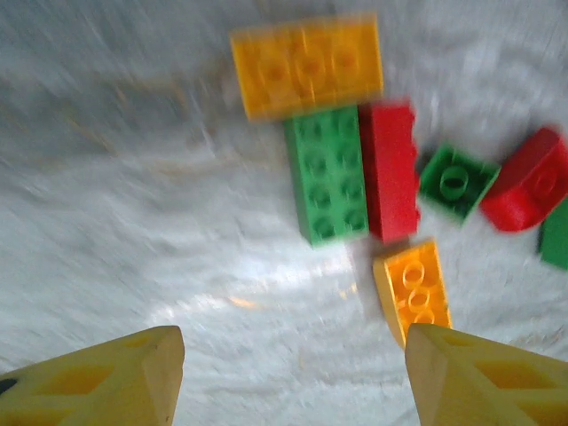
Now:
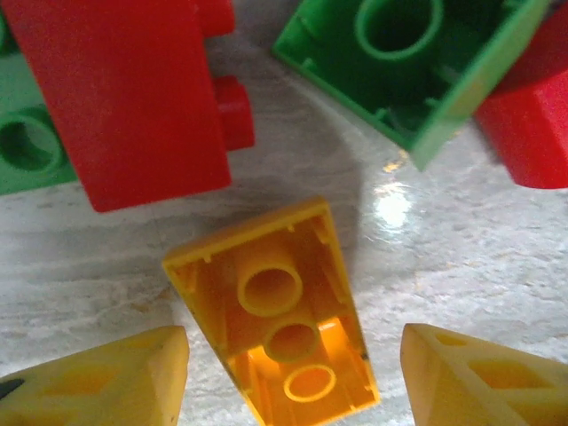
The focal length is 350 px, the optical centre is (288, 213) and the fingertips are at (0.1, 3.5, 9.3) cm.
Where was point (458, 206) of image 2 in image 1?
[474, 243]
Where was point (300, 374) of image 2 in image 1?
[420, 316]
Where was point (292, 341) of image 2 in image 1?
[418, 300]
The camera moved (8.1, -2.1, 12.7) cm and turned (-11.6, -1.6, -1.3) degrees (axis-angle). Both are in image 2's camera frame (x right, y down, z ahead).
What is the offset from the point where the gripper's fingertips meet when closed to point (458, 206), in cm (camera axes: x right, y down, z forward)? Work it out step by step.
Match in image 1: (474, 243)
Lens distortion: small, but the point shifts too little to triangulate reliably
Depth ≈ 9.9 cm
Right of the camera = (x - centre x) * depth / focal length = (458 - 288) * 9.9 / 350 = 4.8 cm
Down from the camera = (y - centre y) * depth / focal length = (206 - 213) * 9.9 / 350 = -0.2 cm
From the fingertips = (right, down, depth) - fingertips = (4.8, -0.2, 9.9) - (0.1, 3.5, 9.3) = (4.7, -3.7, 0.6) cm
Is that point where the fingertips would close? no
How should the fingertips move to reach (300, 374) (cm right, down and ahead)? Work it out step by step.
Match in image 1: (420, 316)
Lens distortion: small
Without the rotation = (420, 316) rotated by (11.6, 1.6, 1.3) degrees = (424, 246)
Shift in y = 246 - 374 = -128 px
Pixels from centre = 246 - 213 = 33 px
Depth = (focal length * move down - pixels from centre * move ahead) / shift = (350 * (-2.1) - 33 * 12.7) / (-128) = (-735 - 419.1) / (-128) = -1154.1 / (-128) = 9.0 cm
Right of the camera = (x - centre x) * depth / focal length = (300 - 288) * 9.0 / 350 = 0.3 cm
Down from the camera = (y - centre y) * depth / focal length = (374 - 213) * 9.0 / 350 = 4.1 cm
From the fingertips = (right, down, depth) - fingertips = (0.3, 4.1, 9.0) - (0.1, 3.5, 9.3) = (0.2, 0.6, -0.3) cm
Is that point where the fingertips would close? yes
